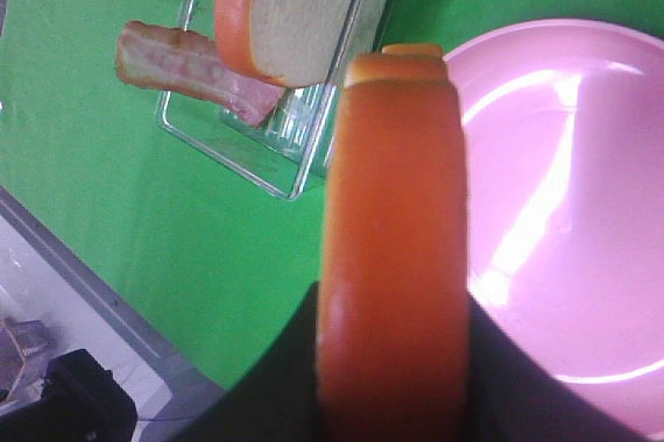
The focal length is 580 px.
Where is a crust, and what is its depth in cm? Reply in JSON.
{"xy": [394, 248], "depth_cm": 7.8}
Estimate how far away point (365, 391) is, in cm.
7.6
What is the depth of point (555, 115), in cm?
30.8
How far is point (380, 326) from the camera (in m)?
0.08
